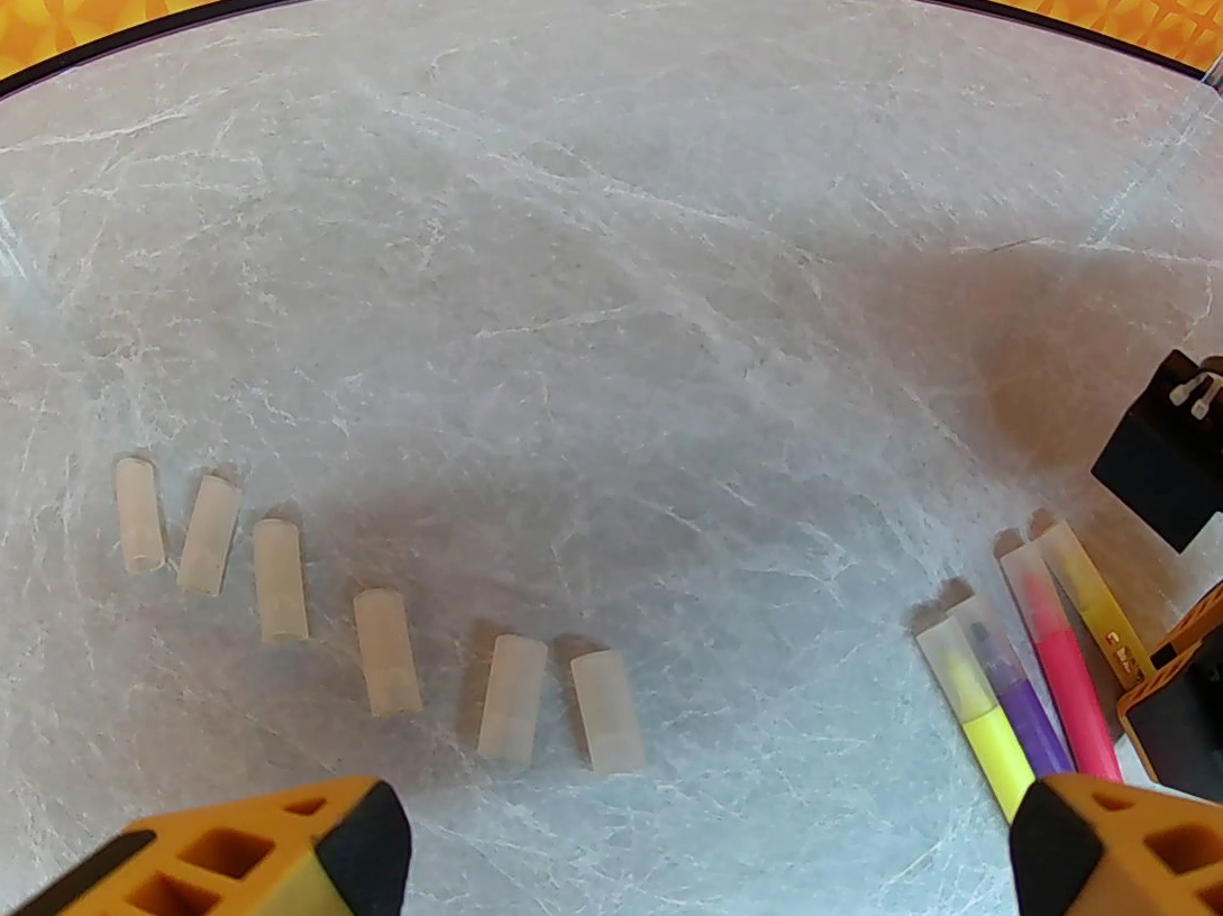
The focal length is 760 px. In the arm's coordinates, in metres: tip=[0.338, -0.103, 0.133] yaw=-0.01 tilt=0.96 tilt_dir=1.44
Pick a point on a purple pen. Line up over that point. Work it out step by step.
Purple pen: at (1047, 757)
Going straight down, the gripper lands at: (576, 795)
Gap right in the picture ~ 0.156 m
Gap up in the picture ~ 0.002 m
Picture right, in the arm's axes = (cos(yaw), sin(yaw)) = (cos(-0.01), sin(-0.01)) = (1.000, -0.010)
Picture up, in the arm's axes = (-sin(yaw), cos(yaw)) = (0.010, 1.000)
Move = gap right * picture right + gap up * picture up = 0.156 * (1.000, -0.010) + 0.002 * (0.010, 1.000) = (0.156, 0.000) m
Target = tip + move = (0.338, -0.103) + (0.156, 0.000) = (0.494, -0.103) m
Distance to move = sqrt(0.156**2 + 0.000**2) = 0.156 m
Lined up already (within 0.02 m)? 0.156 >= 0.02, so no
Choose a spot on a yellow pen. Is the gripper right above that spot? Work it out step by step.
Yellow pen: at (977, 708)
Going straight down, the gripper lands at: (576, 795)
Gap right in the picture ~ 0.129 m
Gap up in the picture ~ 0.022 m
Picture right, in the arm's axes = (cos(yaw), sin(yaw)) = (cos(-0.01), sin(-0.01)) = (1.000, -0.010)
Picture up, in the arm's axes = (-sin(yaw), cos(yaw)) = (0.010, 1.000)
Move = gap right * picture right + gap up * picture up = 0.129 * (1.000, -0.010) + 0.022 * (0.010, 1.000) = (0.129, 0.021) m
Target = tip + move = (0.338, -0.103) + (0.129, 0.021) = (0.467, -0.082) m
Distance to move = sqrt(0.129**2 + 0.021**2) = 0.131 m
Lined up (within 0.02 m)? 0.131 >= 0.02, so no
